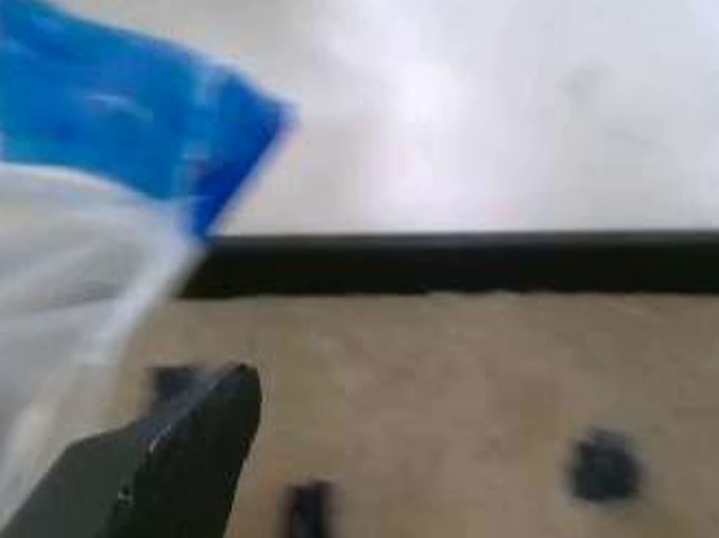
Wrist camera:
Query: What depth would a depth sensor at the camera report for the point at (346, 254)? Use millimetres. Use a full sentence.
Result: By my estimate, the point at (346, 254) is 610 mm from the camera.
Query: how far between the point at (571, 298) and the point at (709, 469)
Use millimetres. Use a full sentence.
Result: A string stretched from the point at (571, 298) to the point at (709, 469) would measure 161 mm.
Query: Camera distance of the point at (252, 521)? Use millimetres. Use a full sentence.
Result: Measured from the camera, the point at (252, 521) is 530 mm away.
Query: What is the depth value of the point at (704, 307)? Use millimetres. Use a full sentence.
Result: The point at (704, 307) appears at a camera distance of 569 mm.
Query: how far away is the point at (704, 307) from the point at (252, 521)
Use millimetres. Use a full sentence.
Result: The straight-line distance between the point at (252, 521) and the point at (704, 307) is 392 mm.
Query: how far away is the point at (387, 289) from the camera in this shot
Use millimetres. Use a full sentence.
Result: The depth of the point at (387, 289) is 624 mm.
Query: Range to the point at (709, 469)? Use millimetres. Use a full sentence.
Result: From the viewpoint of this photo, the point at (709, 469) is 487 mm away.
Query: How far is the point at (571, 298) from me, looking through this camera? Use millimetres. Use a full sentence.
Result: Measured from the camera, the point at (571, 298) is 595 mm away.
